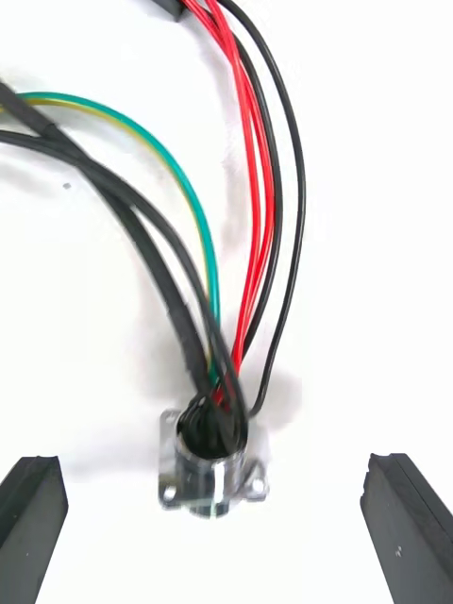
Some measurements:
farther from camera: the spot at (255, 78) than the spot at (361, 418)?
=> No.
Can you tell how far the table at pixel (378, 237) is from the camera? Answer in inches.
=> 4.7 inches.
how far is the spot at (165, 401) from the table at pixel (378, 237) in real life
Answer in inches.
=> 3.6 inches.
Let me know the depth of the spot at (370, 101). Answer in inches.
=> 4.3 inches.
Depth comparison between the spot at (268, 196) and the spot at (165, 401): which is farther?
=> The spot at (165, 401).
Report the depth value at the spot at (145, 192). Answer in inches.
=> 4.6 inches.
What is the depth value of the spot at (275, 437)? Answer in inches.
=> 5.3 inches.
